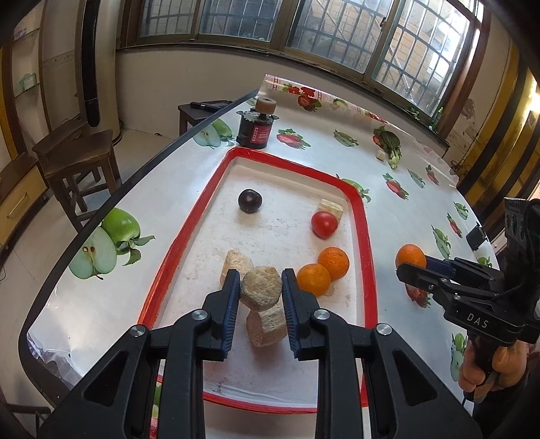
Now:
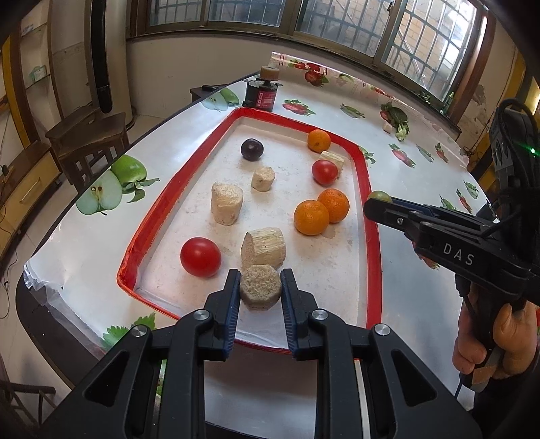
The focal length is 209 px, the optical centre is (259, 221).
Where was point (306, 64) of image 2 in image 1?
[300, 89]
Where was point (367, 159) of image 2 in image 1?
[363, 199]
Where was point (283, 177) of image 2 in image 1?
[282, 232]
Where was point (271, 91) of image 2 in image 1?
[266, 126]
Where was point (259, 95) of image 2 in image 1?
[254, 130]
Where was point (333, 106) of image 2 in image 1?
[326, 133]
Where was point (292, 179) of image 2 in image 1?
[291, 232]
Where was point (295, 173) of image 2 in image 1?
[294, 226]
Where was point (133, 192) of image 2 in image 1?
[128, 253]
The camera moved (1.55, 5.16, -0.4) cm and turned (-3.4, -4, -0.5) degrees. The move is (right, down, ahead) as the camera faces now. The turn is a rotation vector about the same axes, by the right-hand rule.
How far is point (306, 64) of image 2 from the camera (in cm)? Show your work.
In image 1: (300, 89)
Lens distortion: too large to triangulate
Estimated depth ≈ 44.1 cm
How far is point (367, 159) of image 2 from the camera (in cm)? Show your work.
In image 1: (363, 199)
Lens distortion: too large to triangulate
Estimated depth ≈ 32.6 cm
